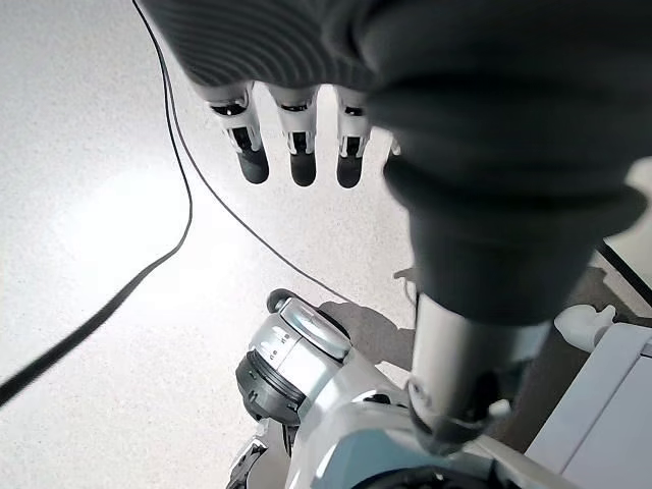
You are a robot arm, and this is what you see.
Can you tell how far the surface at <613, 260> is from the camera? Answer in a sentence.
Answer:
The range from the camera to the surface at <613, 260> is 72.5 centimetres.
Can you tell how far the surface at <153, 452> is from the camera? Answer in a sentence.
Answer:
The range from the camera to the surface at <153, 452> is 57.4 centimetres.
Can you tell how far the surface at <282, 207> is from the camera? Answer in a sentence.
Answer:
The range from the camera to the surface at <282, 207> is 64.3 centimetres.
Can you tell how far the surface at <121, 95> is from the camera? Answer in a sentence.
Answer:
The range from the camera to the surface at <121, 95> is 61.0 centimetres.
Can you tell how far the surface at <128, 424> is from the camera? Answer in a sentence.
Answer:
The range from the camera to the surface at <128, 424> is 57.6 centimetres.
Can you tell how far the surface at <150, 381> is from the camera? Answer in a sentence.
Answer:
The range from the camera to the surface at <150, 381> is 58.6 centimetres.
